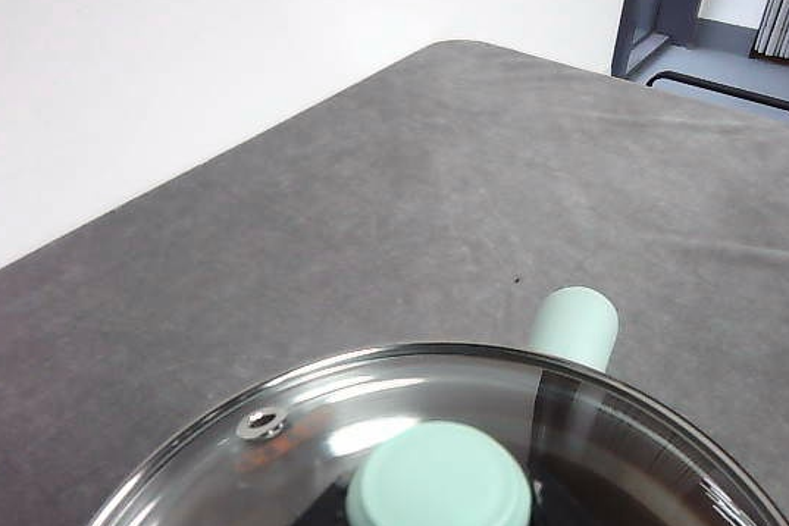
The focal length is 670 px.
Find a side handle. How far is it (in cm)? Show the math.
Pixel: (575, 328)
Edges: (538, 312), (616, 336)
Apparent span = sqrt((616 - 538)^2 + (336 - 312)^2) = 82 px
True span ≈ 3.1 cm
Distance from the camera = focal length * true span / apparent span = 670 * 3.1 / 82 = 25.3 cm
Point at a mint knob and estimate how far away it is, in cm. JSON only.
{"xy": [437, 509], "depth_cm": 10.4}
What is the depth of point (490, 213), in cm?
52.8
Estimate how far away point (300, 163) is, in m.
0.572
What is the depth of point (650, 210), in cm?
54.0
